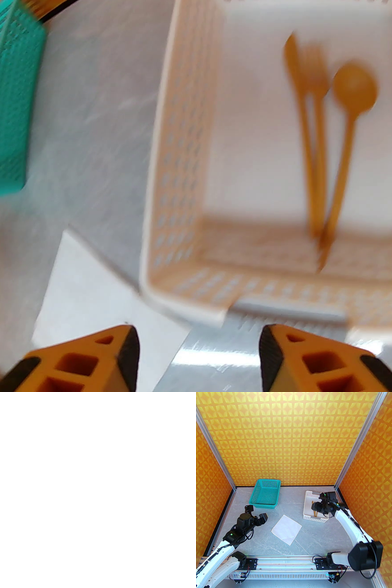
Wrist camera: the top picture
(1) What is the distance that the fingertips are from the napkin @ 81,289, in cm? Leave out the unit.
Solution: 28.7
